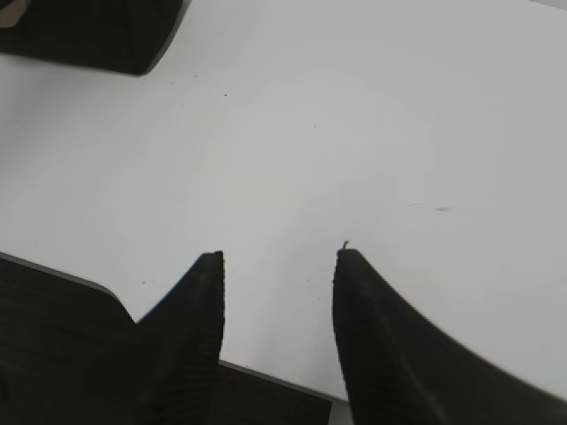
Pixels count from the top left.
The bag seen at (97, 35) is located 38.6 cm from the end effector's fingertips.
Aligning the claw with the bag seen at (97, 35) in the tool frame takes 16.7 cm to the left and 4.0 cm up.
